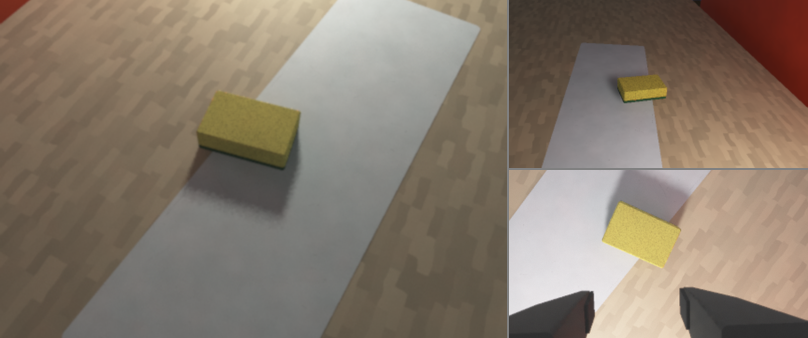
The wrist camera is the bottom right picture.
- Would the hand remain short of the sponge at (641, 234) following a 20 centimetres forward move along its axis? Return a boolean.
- true
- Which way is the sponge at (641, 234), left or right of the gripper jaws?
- right
